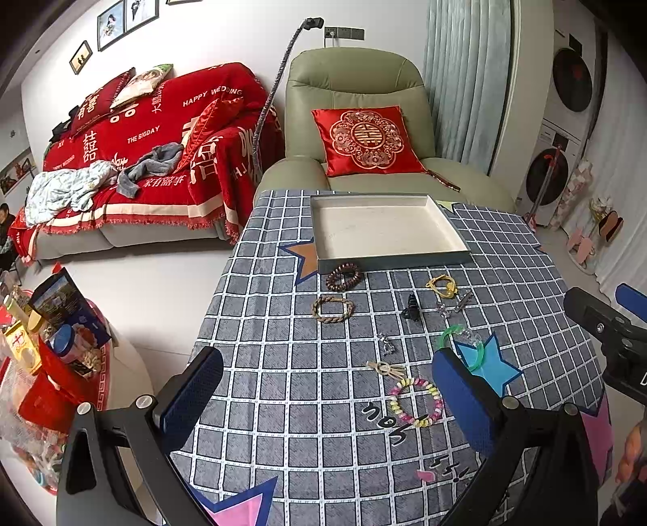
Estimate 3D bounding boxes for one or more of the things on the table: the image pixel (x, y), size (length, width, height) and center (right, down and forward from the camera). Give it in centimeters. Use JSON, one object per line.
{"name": "black claw clip", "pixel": [411, 312], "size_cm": [2.9, 2.5, 2.2], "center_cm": [13.2, 7.1, 34.9]}
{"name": "brown braided bracelet", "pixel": [334, 283], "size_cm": [5.3, 3.5, 2.6], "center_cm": [3.3, 2.4, 39.6]}

